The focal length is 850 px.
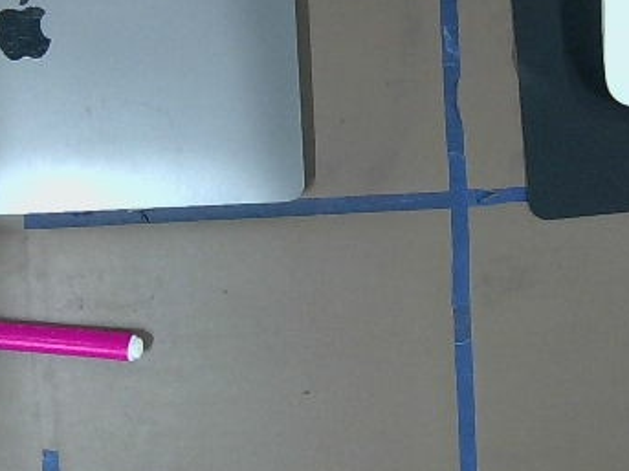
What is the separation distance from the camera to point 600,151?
1.572 feet

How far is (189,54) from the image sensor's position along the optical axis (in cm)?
48.3

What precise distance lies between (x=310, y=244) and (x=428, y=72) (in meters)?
0.120

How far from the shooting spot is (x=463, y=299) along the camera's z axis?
1.631 ft

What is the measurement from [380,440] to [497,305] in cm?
10.7

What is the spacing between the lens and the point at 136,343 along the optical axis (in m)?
0.507

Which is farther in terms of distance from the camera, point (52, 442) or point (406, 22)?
point (52, 442)

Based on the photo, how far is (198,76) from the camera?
0.484 meters

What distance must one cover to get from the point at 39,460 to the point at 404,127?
0.294 m

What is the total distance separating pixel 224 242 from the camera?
0.502 metres

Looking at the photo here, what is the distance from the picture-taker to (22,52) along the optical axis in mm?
490

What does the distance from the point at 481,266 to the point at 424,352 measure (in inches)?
2.40

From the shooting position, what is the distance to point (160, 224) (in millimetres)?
503

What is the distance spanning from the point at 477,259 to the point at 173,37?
0.706ft

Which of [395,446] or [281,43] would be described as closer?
[281,43]

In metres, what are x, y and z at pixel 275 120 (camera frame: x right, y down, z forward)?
(-0.022, -0.065, 0.483)

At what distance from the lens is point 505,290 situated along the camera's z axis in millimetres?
495

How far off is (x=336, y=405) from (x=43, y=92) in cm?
24.7

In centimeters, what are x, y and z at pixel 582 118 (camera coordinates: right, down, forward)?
(15.3, -6.7, 47.7)

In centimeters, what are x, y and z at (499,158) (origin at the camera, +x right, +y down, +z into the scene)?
(10.7, -4.4, 48.4)
